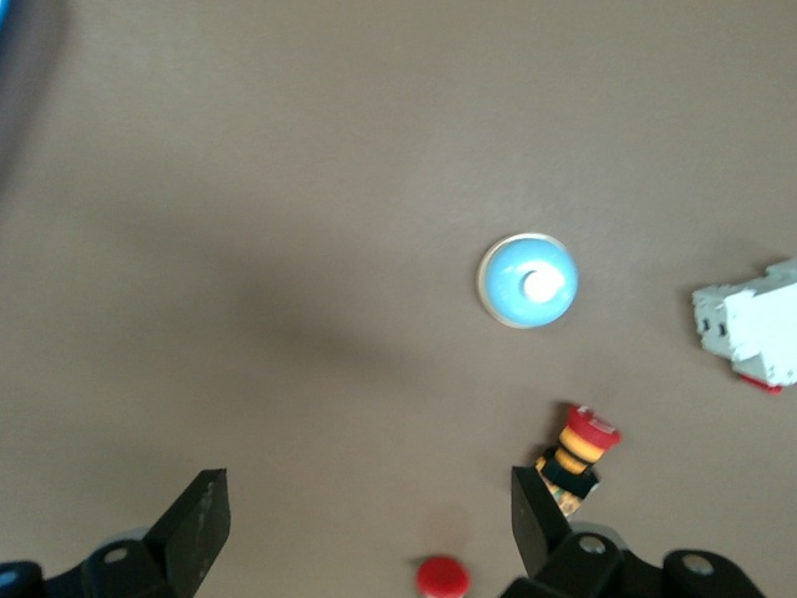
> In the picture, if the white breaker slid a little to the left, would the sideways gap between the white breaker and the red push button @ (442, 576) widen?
no
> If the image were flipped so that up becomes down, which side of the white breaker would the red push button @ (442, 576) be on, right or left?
left
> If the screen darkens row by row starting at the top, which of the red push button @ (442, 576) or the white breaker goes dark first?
the white breaker
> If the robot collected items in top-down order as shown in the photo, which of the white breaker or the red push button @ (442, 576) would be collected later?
the red push button
